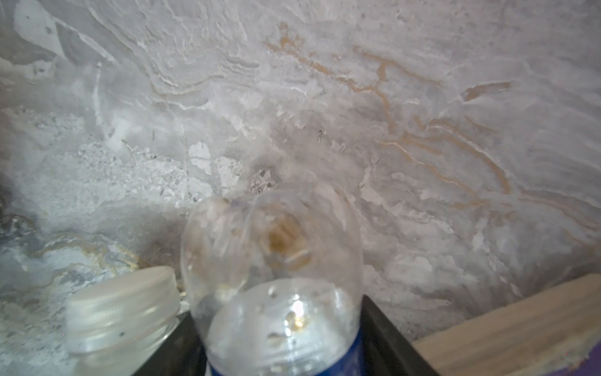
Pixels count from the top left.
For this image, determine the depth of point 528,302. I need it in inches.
5 in
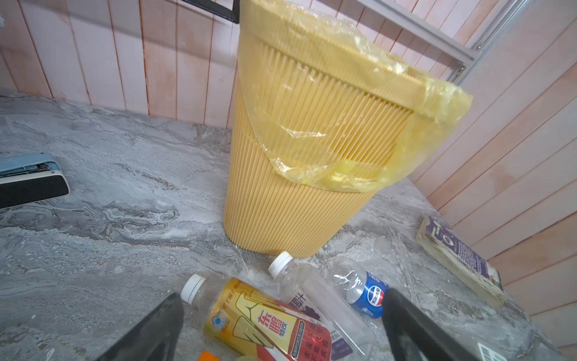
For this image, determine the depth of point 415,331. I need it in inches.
3 in
